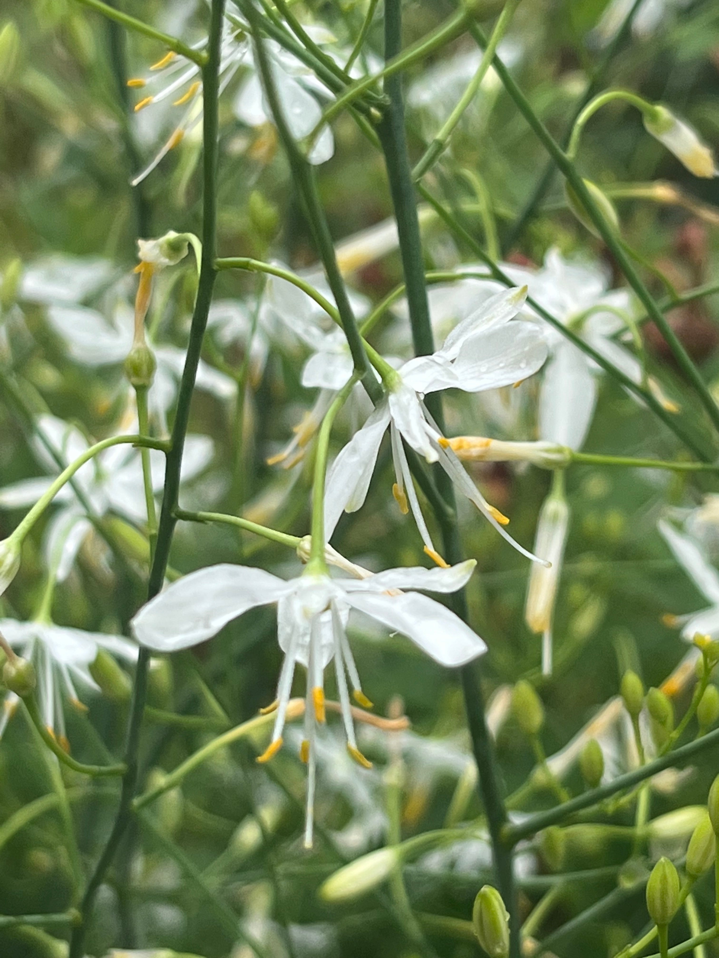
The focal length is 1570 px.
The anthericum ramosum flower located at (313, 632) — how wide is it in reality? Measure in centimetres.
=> It's about 2.6 cm across.
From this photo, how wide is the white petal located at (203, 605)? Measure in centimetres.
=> roughly 0.5 cm
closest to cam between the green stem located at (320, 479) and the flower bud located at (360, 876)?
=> It looks like the green stem is nearer.
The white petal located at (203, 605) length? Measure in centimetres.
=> It comes to about 1.1 cm.
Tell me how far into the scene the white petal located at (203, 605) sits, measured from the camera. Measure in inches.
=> 4.6 in.
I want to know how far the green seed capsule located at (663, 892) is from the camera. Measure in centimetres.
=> The depth is 12.9 cm.
